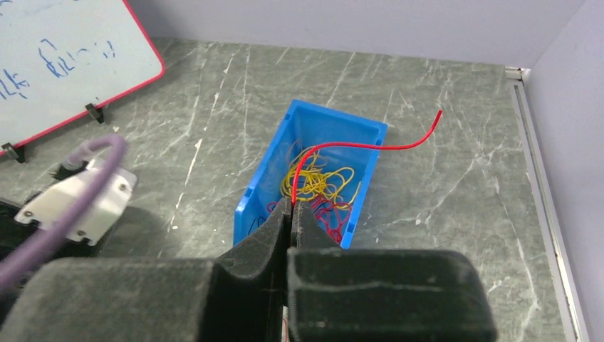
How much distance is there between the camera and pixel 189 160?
22.40 inches

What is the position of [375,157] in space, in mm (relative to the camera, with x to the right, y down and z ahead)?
(95, -17, 436)

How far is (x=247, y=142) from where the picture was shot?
58.6 cm

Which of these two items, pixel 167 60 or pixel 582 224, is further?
pixel 167 60

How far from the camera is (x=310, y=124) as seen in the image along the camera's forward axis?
50.1 cm

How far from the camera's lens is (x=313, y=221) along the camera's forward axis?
0.11 m

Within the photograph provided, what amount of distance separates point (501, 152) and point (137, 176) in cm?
66.3

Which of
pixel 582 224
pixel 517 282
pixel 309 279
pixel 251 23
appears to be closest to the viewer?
pixel 309 279

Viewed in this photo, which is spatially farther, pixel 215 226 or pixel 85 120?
pixel 85 120

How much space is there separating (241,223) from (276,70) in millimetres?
395

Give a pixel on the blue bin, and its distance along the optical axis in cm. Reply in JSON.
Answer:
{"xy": [257, 206], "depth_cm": 43.9}

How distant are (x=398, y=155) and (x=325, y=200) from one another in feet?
0.55

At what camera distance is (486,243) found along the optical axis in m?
0.48

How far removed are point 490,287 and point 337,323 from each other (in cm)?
52.3

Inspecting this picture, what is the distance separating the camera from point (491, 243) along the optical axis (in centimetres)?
48.2

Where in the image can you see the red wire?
(335,144)

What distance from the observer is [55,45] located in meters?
0.54

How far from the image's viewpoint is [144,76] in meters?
0.61

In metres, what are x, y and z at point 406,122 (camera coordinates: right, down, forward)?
(0.192, -0.090, 0.599)
